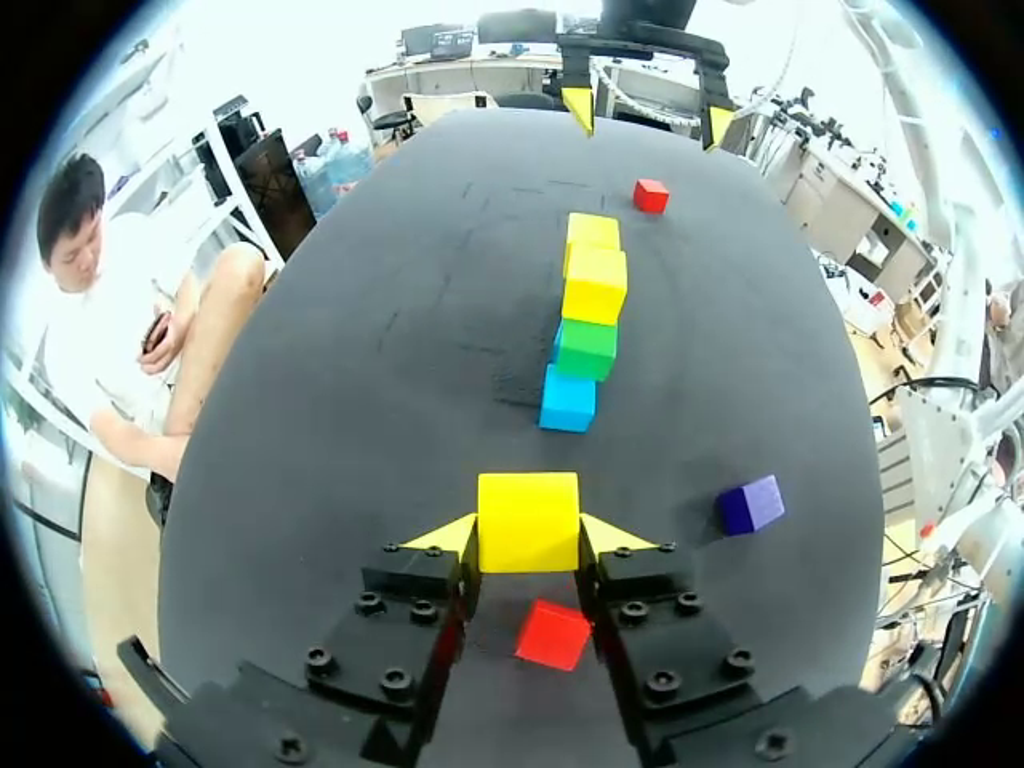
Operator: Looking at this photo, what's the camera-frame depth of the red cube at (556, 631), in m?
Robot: ~0.136 m
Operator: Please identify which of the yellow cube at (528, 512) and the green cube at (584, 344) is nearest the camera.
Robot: The yellow cube
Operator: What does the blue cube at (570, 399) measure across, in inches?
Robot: ~1.2 in
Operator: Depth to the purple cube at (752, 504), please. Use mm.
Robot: ~163 mm
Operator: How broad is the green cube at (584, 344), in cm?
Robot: ~3.1 cm
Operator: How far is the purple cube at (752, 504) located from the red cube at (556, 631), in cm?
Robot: ~13.5 cm
